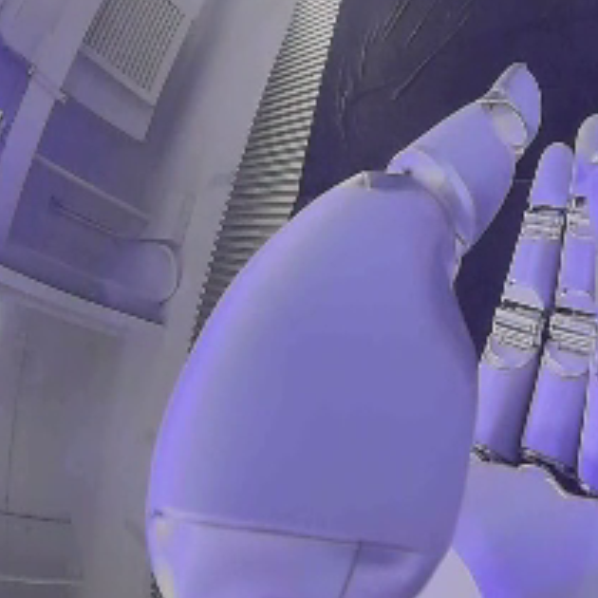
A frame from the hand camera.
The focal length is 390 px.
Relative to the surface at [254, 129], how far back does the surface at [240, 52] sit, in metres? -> 0.29
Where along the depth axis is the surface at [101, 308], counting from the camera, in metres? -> 1.75
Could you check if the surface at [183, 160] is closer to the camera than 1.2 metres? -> no
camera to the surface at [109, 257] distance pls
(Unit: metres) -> 1.85
